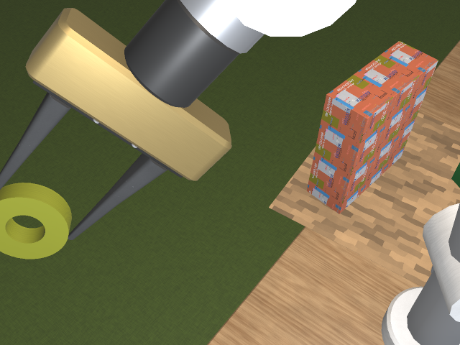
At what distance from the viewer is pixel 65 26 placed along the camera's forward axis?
343mm

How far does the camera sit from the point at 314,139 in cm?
185.3

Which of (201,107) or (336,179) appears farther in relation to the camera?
(336,179)

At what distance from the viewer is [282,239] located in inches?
62.04

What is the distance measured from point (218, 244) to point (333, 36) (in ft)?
3.78

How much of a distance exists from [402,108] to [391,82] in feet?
0.18

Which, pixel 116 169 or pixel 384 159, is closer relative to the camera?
pixel 384 159

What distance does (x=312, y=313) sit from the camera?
702mm

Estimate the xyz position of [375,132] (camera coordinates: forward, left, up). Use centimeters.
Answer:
(71.7, -19.5, 5.3)

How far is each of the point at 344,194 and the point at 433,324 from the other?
23.1cm

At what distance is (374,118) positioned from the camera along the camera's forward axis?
0.68 metres

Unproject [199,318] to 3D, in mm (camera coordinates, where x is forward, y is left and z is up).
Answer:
(1405, 80, -383)

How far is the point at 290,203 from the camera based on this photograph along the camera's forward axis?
2.698 feet

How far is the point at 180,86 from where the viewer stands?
0.36 m

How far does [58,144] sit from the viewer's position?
180.9 cm

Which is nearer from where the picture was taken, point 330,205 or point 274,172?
point 330,205

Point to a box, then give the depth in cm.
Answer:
(368, 124), 67.7 cm

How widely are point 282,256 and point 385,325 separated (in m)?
0.17
